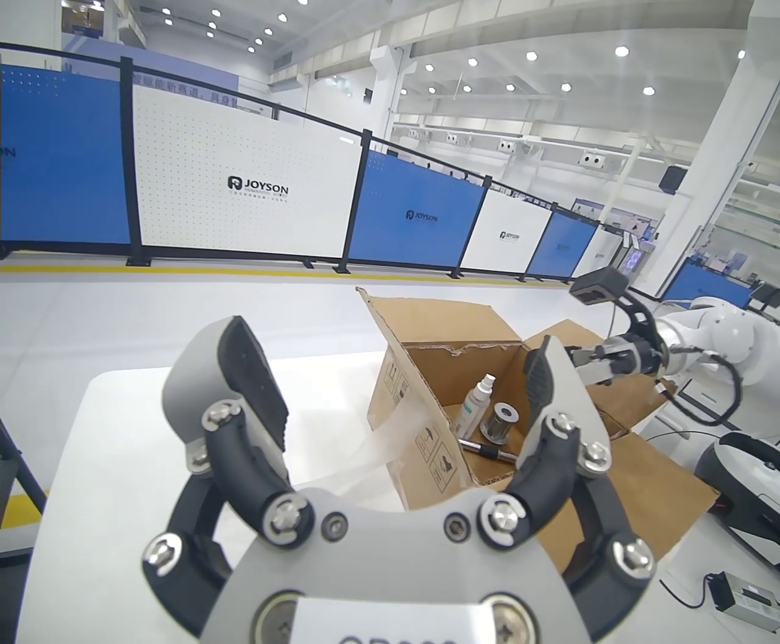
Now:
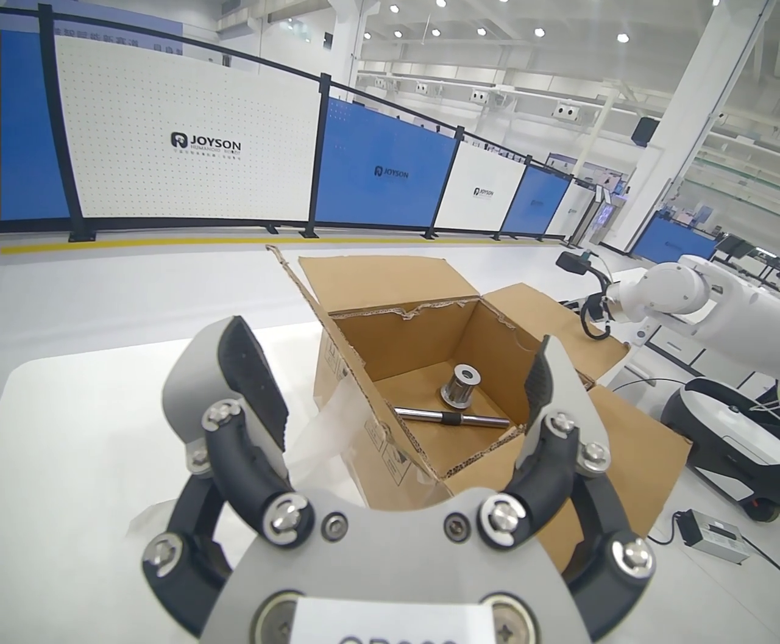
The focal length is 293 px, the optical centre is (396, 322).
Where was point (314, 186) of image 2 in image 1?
[349, 227]
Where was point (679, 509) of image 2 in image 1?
[711, 571]
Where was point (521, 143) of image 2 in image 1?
[547, 189]
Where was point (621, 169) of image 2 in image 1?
[650, 215]
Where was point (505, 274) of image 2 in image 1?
[531, 315]
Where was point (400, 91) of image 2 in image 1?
[432, 141]
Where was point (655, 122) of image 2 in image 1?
[683, 170]
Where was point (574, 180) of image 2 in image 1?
[601, 226]
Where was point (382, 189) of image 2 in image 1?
[413, 230]
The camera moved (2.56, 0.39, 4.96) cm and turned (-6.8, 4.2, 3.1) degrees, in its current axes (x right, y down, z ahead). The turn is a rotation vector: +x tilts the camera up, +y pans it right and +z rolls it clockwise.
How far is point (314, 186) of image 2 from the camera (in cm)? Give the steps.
Same point in image 1: (349, 227)
Lens distortion: small
Without the rotation = (349, 227) rotated by (6.8, -4.2, -3.1) degrees = (317, 188)
Parallax in x = 317 - 314 = 3 px, too small to triangulate
Depth by eye: about 238.4 cm
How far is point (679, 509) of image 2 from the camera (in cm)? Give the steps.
Same point in image 1: (711, 571)
Lens distortion: too large to triangulate
Depth by eye: about 118.1 cm
